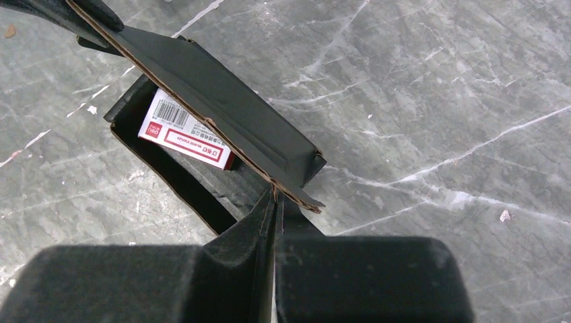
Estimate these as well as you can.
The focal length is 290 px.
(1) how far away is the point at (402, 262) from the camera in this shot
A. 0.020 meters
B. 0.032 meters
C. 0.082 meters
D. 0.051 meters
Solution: B.
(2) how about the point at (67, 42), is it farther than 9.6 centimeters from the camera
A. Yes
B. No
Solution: A.
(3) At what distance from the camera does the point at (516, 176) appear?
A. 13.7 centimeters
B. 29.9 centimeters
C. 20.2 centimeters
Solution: C.
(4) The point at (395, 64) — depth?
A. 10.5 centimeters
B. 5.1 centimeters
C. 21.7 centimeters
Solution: C.
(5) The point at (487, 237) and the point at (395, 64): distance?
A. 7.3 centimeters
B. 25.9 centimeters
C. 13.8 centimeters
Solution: C.
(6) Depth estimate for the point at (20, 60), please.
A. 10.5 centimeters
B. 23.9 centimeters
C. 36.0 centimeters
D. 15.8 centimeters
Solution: B.
